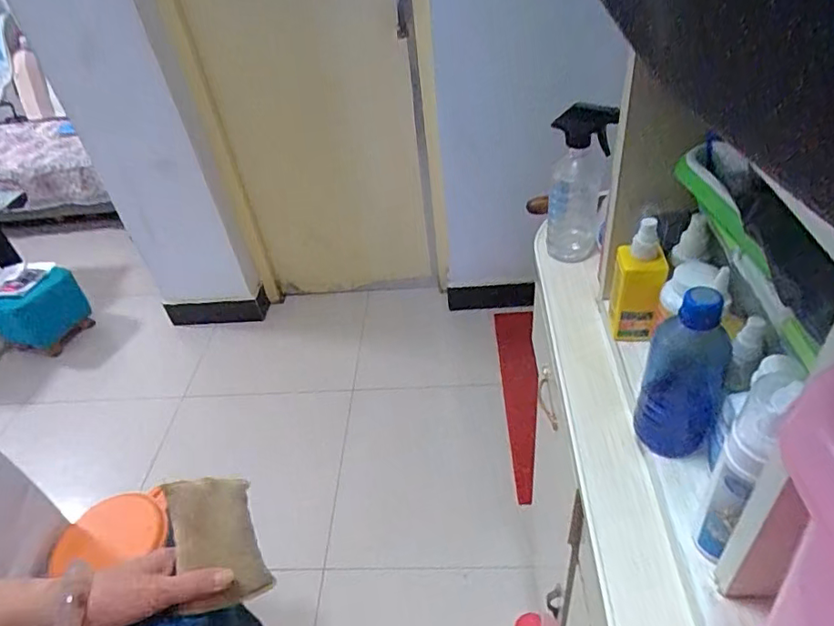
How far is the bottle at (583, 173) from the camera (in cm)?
76.5
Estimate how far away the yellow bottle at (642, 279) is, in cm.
61.1
